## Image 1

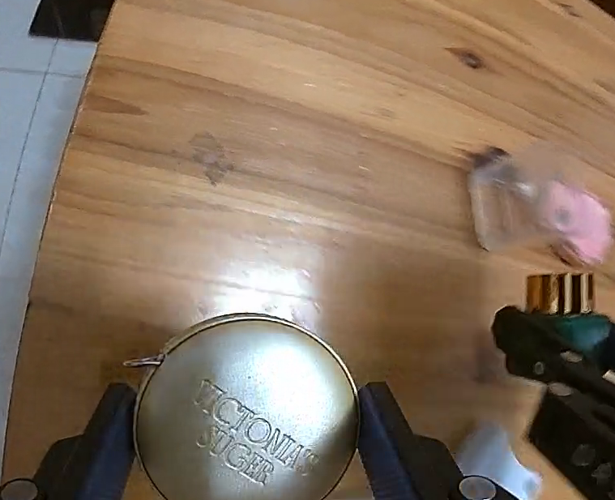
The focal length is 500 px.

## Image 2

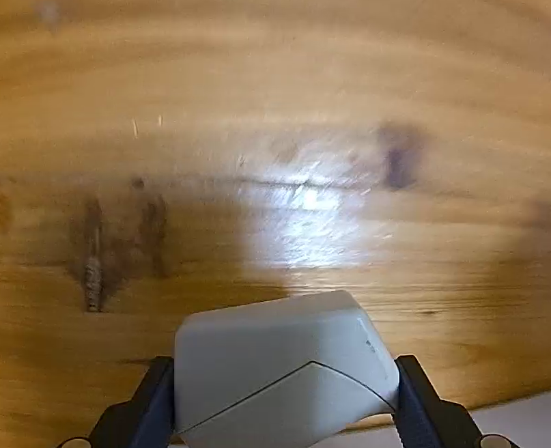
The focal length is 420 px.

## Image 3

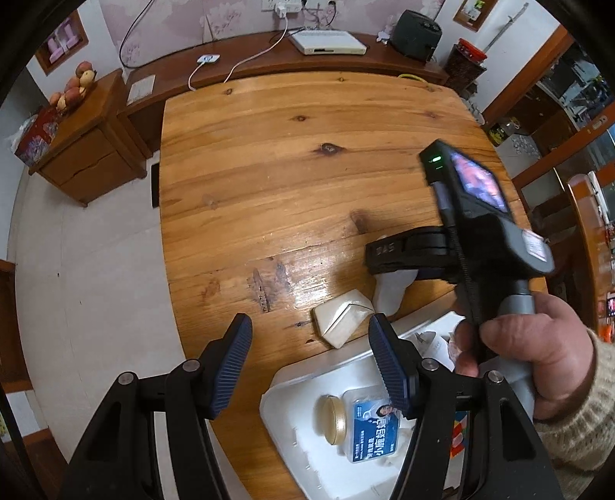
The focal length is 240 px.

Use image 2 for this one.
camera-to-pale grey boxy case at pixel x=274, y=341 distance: 0.099 metres
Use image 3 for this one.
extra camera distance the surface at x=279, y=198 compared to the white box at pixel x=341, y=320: 0.050 metres
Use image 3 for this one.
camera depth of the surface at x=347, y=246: 0.268 metres
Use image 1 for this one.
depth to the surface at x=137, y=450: 0.099 metres
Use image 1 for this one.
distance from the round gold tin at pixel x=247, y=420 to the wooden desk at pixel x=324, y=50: 0.211 metres
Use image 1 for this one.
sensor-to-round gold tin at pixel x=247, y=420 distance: 0.103 metres
